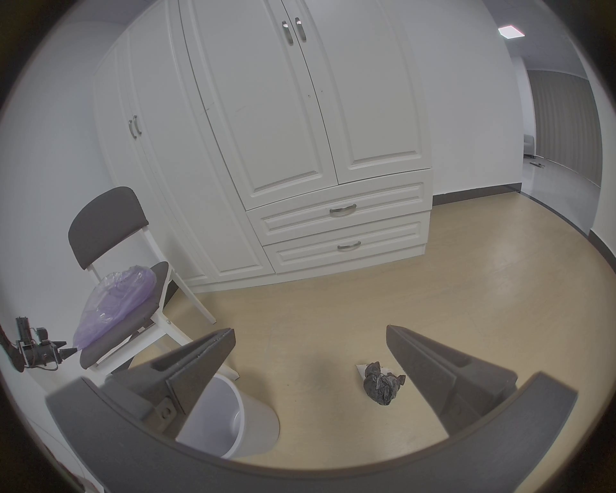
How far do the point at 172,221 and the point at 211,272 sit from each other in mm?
364

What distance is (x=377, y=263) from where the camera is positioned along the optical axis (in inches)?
32.03

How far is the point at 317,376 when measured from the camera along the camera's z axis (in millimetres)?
468

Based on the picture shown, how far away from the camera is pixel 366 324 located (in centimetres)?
58.0

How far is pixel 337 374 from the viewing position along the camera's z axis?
45.9cm

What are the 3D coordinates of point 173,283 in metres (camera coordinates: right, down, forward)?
(-1.122, 0.302, 1.131)

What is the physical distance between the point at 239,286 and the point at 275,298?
0.920ft

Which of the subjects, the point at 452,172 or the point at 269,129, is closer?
the point at 269,129

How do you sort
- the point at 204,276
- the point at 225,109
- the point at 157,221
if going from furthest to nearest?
the point at 204,276 > the point at 157,221 > the point at 225,109

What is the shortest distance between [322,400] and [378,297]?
17.78 inches

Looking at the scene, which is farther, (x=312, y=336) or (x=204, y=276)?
(x=204, y=276)

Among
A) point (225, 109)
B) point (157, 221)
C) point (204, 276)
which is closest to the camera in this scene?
point (225, 109)

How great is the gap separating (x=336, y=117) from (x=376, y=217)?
41.6cm

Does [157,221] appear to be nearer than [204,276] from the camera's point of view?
Yes

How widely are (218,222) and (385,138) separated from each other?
0.776 meters

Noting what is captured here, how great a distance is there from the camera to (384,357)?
1.497 ft

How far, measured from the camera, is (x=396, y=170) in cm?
55.7

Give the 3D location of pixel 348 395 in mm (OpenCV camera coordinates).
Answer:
(121, 447, 390)

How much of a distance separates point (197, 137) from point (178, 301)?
1120 millimetres

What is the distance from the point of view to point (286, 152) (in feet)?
1.806

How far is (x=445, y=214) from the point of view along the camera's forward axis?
39.82 inches

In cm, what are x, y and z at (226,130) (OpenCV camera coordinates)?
(-30.3, -43.0, 50.1)

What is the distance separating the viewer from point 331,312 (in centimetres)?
67.7
